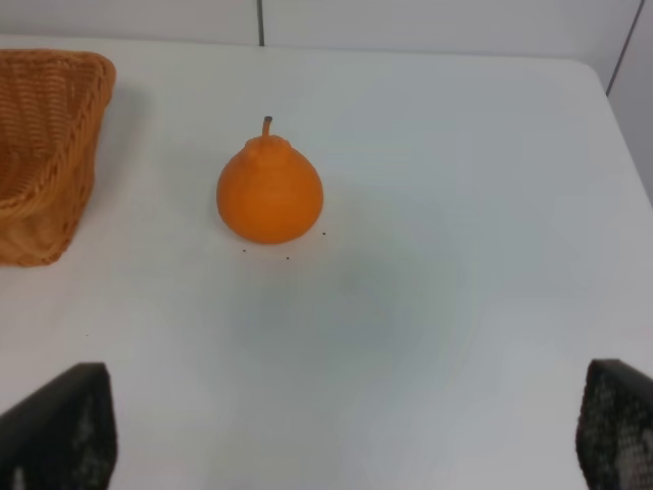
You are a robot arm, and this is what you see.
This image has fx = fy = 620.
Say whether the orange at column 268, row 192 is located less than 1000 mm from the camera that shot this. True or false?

true

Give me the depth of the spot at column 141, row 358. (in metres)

The camera is 0.430 m from the spot at column 141, row 358.

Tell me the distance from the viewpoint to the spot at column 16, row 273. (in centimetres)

Approximately 47.7 cm.

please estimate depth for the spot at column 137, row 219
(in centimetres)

About 51.6 cm from the camera.

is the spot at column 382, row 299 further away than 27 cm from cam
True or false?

true

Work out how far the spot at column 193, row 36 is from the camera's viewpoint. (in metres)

Looks like 0.708 m.

